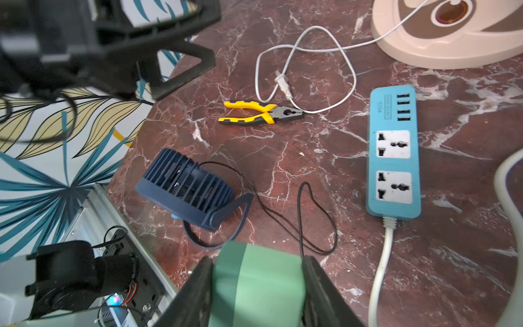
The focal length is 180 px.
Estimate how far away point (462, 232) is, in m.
0.200
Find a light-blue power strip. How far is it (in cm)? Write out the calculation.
Location: (393, 168)
Endpoints: (390, 86), (394, 217)
Apparent size = sqrt((394 - 390)^2 + (217 - 86)^2) = 131 px
Physical size: about 15.9 cm
Depth = focal length * physical size / apparent size = 180 * 15.9 / 131 = 21.8 cm
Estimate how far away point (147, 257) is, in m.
0.376
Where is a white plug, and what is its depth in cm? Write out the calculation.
Location: (280, 79)
Endpoints: (276, 71), (293, 97)
Apparent size = sqrt((293 - 276)^2 + (97 - 71)^2) = 31 px
Physical size: about 6.2 cm
Depth = focal length * physical size / apparent size = 180 * 6.2 / 31 = 36.0 cm
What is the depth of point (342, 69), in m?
0.319
